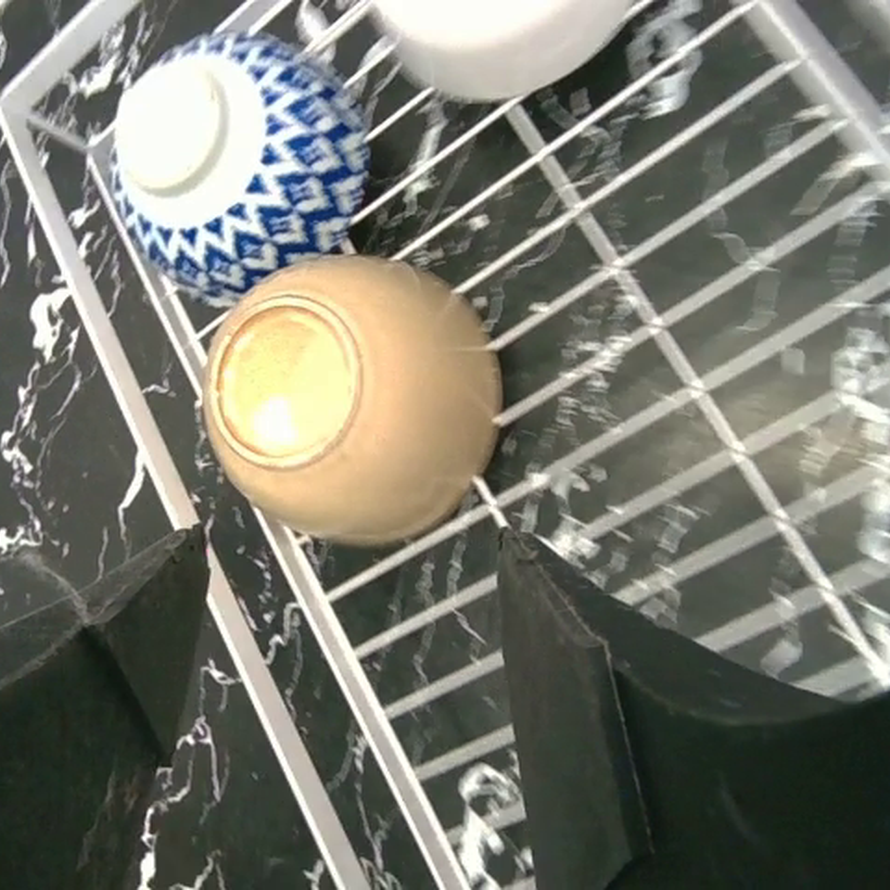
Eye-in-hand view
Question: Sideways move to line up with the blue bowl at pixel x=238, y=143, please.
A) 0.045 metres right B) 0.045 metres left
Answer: B)

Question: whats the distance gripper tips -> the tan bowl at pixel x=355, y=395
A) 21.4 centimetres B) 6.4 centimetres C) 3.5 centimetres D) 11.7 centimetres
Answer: D)

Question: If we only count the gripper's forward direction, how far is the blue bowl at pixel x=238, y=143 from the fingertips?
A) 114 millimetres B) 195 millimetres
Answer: B)

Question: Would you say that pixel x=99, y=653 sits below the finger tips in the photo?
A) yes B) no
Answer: A)

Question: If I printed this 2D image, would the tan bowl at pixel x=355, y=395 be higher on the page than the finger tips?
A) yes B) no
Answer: A)

